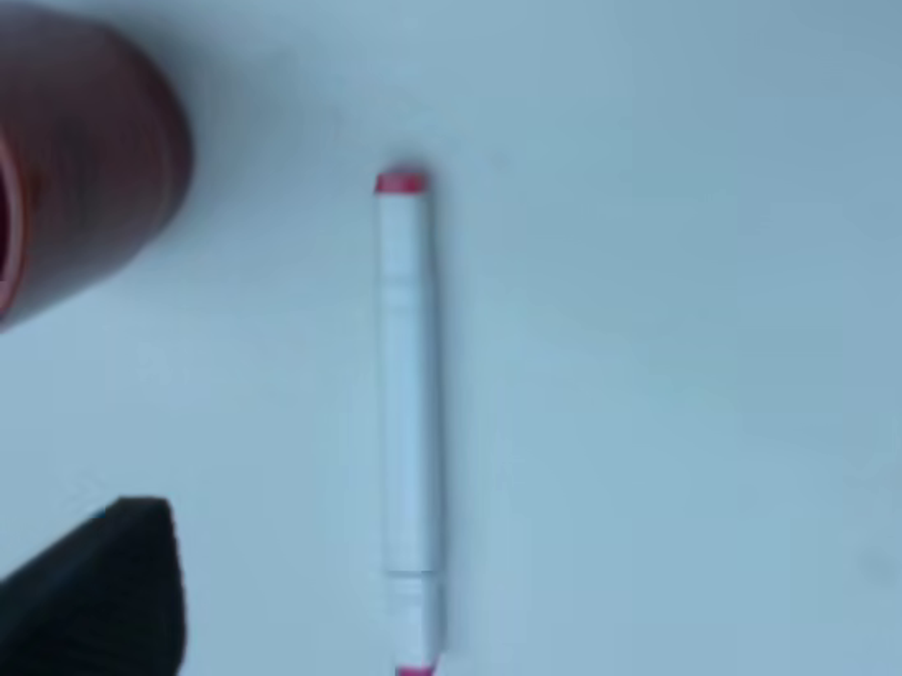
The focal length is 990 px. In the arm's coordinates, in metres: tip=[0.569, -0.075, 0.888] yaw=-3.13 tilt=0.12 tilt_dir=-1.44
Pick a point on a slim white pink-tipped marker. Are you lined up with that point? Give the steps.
Slim white pink-tipped marker: pixel (407, 413)
Going straight down, the gripper lands at: (547, 238)
Offset right in the image ≈ -0.041 m
Offset up in the image ≈ -0.050 m
Image right, in the arm's axes = (cos(yaw), sin(yaw)) = (cos(-3.13), sin(-3.13)) = (-1.000, -0.012)
Image up, in the arm's axes = (-sin(yaw), cos(yaw)) = (0.012, -1.000)
Move = offset right × image right + offset up × image up = -0.041 × (-1.000, -0.012) + (-0.050) × (0.012, -1.000) = (0.040, 0.050) m
New position = tip + move = (0.569, -0.075) + (0.040, 0.050) = (0.609, -0.025) m
Distance to move = √(0.040² + 0.050²) = 0.064 m
Lined up (within 0.02 m)? 0.064 ≥ 0.02, so no
